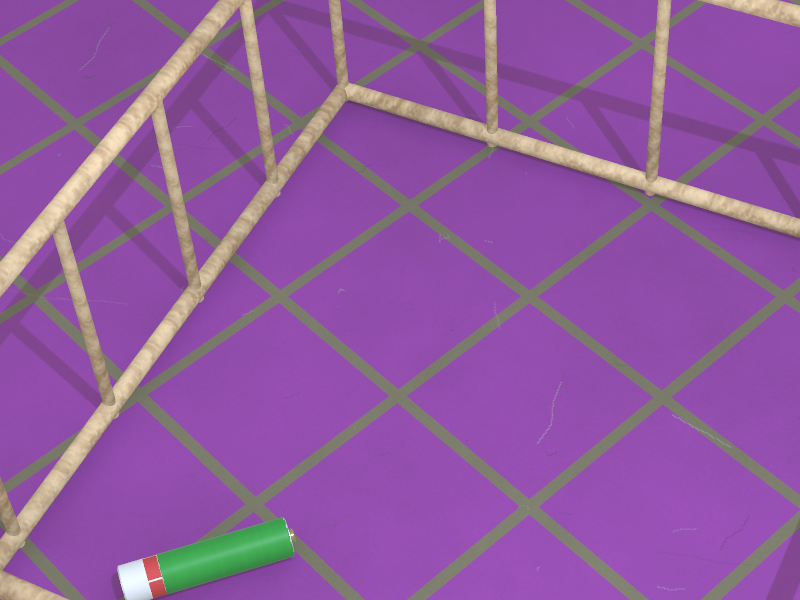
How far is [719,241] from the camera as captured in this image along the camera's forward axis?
52.4 cm

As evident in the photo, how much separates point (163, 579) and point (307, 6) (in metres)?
0.231

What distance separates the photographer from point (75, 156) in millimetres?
562

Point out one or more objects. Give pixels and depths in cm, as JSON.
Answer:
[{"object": "battery", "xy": [207, 560], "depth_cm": 45.0}]

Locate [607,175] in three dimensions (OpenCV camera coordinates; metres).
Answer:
(0.062, -0.037, 0.538)

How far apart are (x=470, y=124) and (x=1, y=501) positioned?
19.1 centimetres

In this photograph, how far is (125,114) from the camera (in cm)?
45.1

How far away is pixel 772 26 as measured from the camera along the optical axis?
0.584 metres

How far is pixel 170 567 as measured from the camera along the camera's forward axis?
44.9 centimetres

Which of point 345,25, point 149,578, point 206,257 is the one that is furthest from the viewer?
point 345,25

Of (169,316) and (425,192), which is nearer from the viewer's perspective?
(169,316)

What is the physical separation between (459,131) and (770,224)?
0.100 m

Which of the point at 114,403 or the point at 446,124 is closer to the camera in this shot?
the point at 114,403

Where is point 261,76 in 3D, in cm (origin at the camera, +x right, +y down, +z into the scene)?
(-3.9, -6.4, 50.9)

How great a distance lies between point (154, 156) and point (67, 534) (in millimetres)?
140

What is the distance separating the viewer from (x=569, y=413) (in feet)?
1.595

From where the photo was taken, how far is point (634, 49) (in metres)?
0.580

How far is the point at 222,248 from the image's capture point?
524mm
